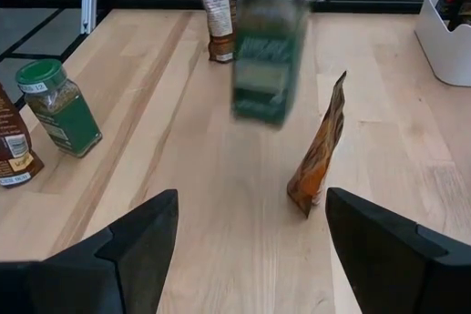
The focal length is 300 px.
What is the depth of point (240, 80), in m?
0.21
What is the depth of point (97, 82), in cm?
45.3
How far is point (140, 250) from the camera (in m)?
0.07
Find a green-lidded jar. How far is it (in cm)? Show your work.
Pixel: (54, 98)
Opposite edges: (30, 63), (90, 149)
Apparent size = √((90 - 30)² + (149 - 63)²) = 105 px
Real size ≈ 11.0 cm
Distance = focal length · real size / apparent size = 300 · 11.0 / 105 = 31.4 cm
